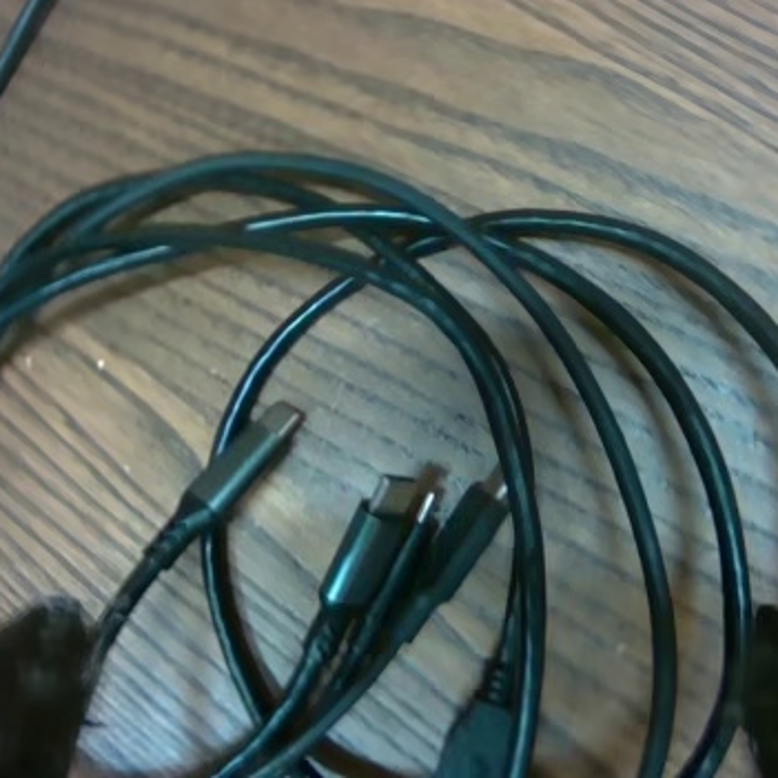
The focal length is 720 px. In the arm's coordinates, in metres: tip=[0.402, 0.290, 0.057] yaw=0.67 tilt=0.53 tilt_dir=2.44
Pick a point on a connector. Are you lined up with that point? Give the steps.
Connector: at (397, 504)
Going straight down, the gripper lands at: (457, 570)
Gap right in the image ≈ -0.012 m
Gap up in the image ≈ 0.014 m
Image right, in the arm's axes = (cos(yaw), sin(yaw)) = (cos(0.67), sin(0.67)) = (0.784, 0.621)
Image up, in the arm's axes = (-sin(yaw), cos(yaw)) = (-0.621, 0.784)
Move = gap right × image right + gap up × image up = -0.012 × (0.784, 0.621) + 0.014 × (-0.621, 0.784) = (-0.018, 0.004) m
Goal = tip + move = (0.402, 0.290) + (-0.018, 0.004) = (0.384, 0.294) m
Length of the move = √((-0.018)² + 0.004²) = 0.018 m
Lined up (within 0.02 m)? 0.018 < 0.02, so yes
